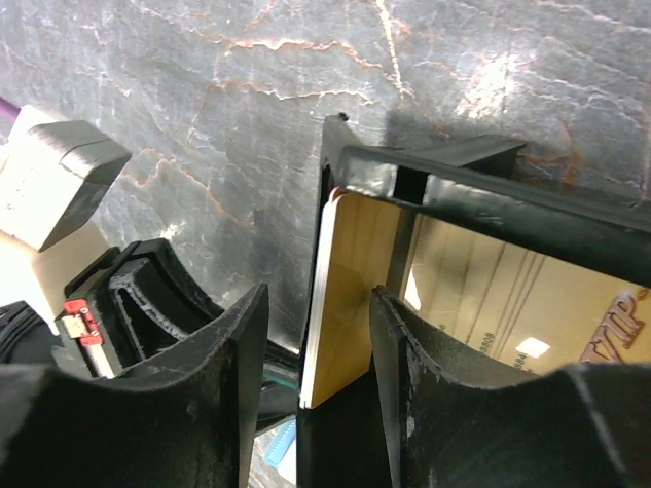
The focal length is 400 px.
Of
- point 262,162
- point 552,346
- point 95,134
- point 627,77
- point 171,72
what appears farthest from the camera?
point 171,72

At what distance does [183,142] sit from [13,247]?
124 mm

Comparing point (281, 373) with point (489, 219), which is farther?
point (281, 373)

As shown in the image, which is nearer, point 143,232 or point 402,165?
point 402,165

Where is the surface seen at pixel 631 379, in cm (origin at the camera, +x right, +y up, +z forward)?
(2.6, -1.1, 3.4)

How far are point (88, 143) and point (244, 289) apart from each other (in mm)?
124

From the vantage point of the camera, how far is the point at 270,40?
0.610ft

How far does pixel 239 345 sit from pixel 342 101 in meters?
0.121

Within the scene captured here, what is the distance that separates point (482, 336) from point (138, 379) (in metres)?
0.126

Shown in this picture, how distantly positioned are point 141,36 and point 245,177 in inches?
4.48

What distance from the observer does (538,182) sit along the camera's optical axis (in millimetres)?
137

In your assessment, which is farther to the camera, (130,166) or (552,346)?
(130,166)

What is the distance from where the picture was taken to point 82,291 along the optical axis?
0.150 meters

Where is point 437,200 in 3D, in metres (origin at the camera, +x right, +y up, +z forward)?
(0.021, 0.008, 0.077)

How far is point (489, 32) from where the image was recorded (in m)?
0.133

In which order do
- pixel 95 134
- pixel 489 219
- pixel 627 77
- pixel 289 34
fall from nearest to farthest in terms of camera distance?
pixel 489 219, pixel 627 77, pixel 95 134, pixel 289 34

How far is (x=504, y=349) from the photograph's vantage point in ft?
0.486

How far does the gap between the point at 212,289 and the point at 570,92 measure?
22.2cm

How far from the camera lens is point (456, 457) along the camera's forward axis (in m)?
0.058

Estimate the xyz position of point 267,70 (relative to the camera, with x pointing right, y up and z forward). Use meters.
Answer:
(-0.027, 0.083, 0.191)

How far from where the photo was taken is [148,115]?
10.14 inches

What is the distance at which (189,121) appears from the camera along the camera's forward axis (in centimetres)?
23.5

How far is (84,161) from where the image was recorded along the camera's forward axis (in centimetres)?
13.9
